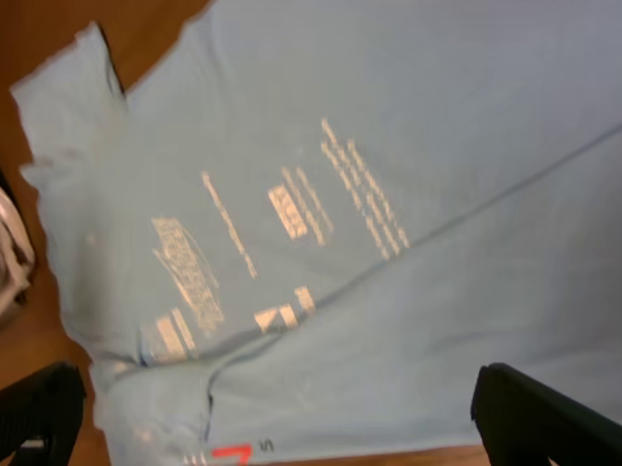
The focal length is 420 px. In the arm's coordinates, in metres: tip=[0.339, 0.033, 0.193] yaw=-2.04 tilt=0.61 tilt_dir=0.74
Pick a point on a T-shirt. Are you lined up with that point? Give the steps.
T-shirt: pixel (383, 175)
Spot straight below the gripper: (457, 228)
Error right in the picture ≈ -0.049 m
Error up in the picture ≈ 0.029 m
Picture right, in the arm's axes = (cos(yaw), sin(yaw)) = (cos(-2.04), sin(-2.04)) = (-0.452, -0.892)
Picture up, in the arm's axes = (-sin(yaw), cos(yaw)) = (0.892, -0.452)
Move = error right × picture right + error up × picture up = -0.049 × (-0.452, -0.892) + 0.029 × (0.892, -0.452) = (0.048, 0.031) m
Goal = tip + move = (0.339, 0.033) + (0.048, 0.031) = (0.387, 0.064) m
Length of the move = √(0.048² + 0.031²) = 0.057 m
Lined up (within 0.02 m)? 0.057 ≥ 0.02, so no
